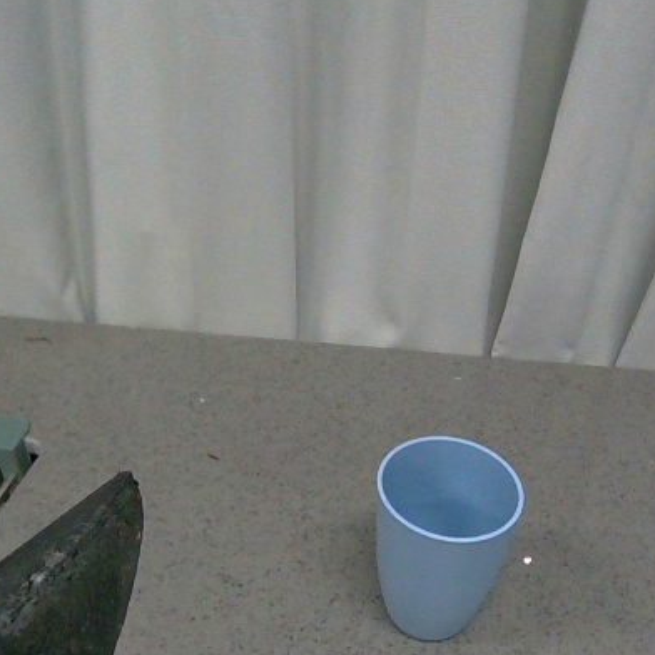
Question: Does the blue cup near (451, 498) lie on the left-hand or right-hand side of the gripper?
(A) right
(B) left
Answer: A

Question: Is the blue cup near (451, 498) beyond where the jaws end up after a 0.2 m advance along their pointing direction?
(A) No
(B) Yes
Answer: B

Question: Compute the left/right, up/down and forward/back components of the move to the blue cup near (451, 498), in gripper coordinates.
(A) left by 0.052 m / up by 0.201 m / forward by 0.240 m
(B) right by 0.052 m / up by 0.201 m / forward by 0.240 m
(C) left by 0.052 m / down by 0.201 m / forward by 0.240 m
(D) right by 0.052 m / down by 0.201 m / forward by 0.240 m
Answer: D

